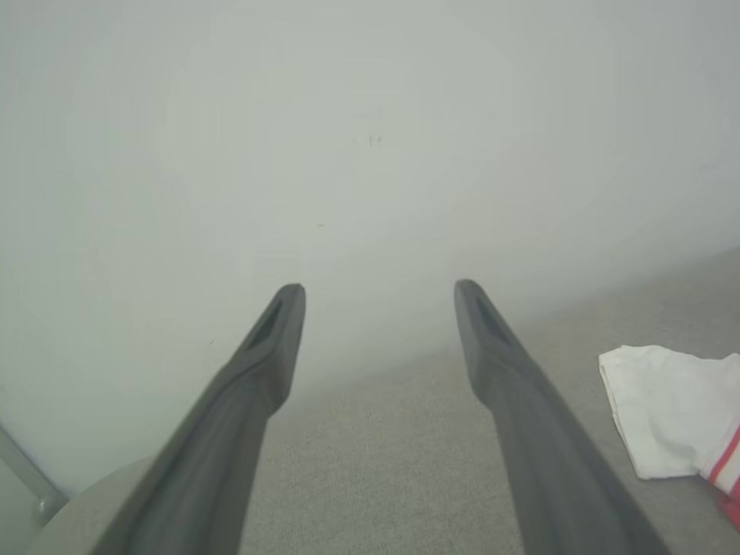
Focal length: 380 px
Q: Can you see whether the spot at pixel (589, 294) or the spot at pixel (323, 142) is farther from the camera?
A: The spot at pixel (589, 294).
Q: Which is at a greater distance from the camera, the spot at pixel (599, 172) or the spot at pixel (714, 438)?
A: The spot at pixel (599, 172).
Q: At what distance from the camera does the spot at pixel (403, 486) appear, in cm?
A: 29 centimetres.
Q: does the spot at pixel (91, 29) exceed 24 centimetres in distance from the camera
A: Yes.
